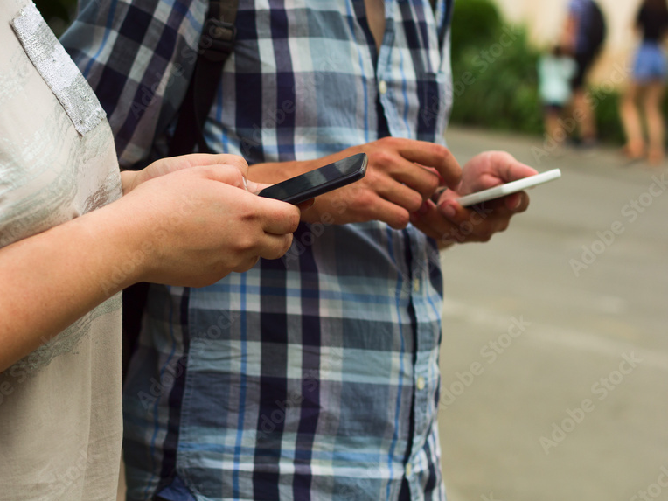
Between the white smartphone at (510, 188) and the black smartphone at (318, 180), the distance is 36 cm.
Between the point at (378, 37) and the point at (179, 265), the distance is 52 cm.
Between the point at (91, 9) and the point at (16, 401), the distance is 48 cm.
